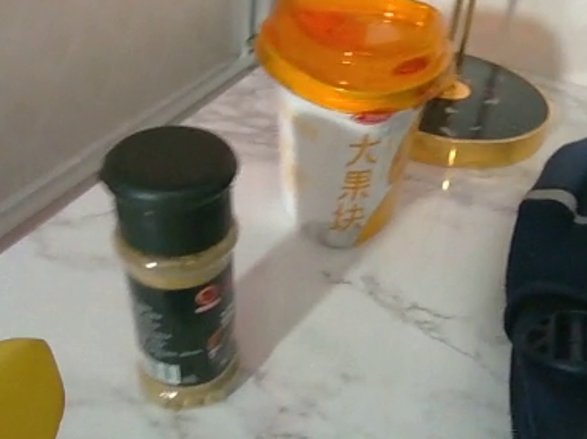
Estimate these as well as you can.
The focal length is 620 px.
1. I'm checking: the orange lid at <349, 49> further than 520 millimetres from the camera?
no
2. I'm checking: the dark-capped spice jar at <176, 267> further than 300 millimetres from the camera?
no
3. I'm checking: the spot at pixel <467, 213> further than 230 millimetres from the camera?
yes
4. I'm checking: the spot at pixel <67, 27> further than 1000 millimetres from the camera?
no
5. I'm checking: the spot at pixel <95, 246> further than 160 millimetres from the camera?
yes
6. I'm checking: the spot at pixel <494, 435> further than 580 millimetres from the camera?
no
